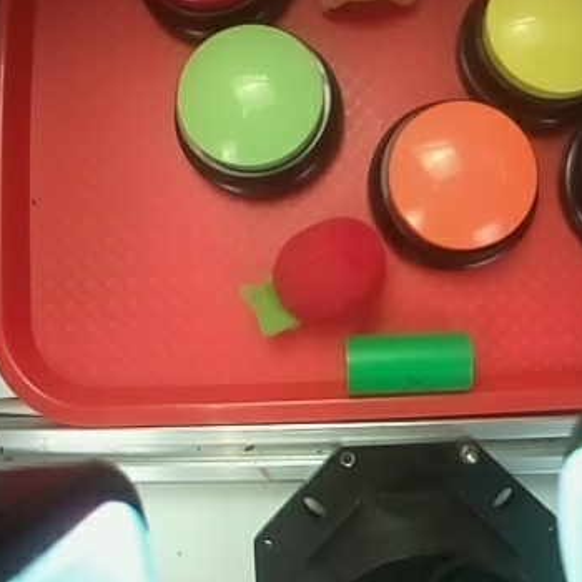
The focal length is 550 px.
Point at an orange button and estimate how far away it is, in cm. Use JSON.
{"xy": [456, 180], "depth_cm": 25.4}
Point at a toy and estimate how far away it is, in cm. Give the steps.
Location: (331, 266)
Opposite edges: (252, 309), (382, 244)
Size in the image = √((382 − 252)² + (309 − 244)²) = 145 px
Actual size ≈ 6.9 cm
Distance from the camera = focal length × actual size / size in the image = 550 × 6.9 / 145 = 26.2 cm
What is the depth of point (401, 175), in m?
0.25
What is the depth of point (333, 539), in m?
0.25
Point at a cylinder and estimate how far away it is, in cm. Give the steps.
Location: (409, 363)
Opposite edges: (346, 367), (474, 362)
Size in the image = √((474 − 346)² + (367 − 362)²) = 128 px
Actual size ≈ 6.2 cm
Distance from the camera = focal length × actual size / size in the image = 550 × 6.2 / 128 = 26.6 cm
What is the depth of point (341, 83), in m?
0.29
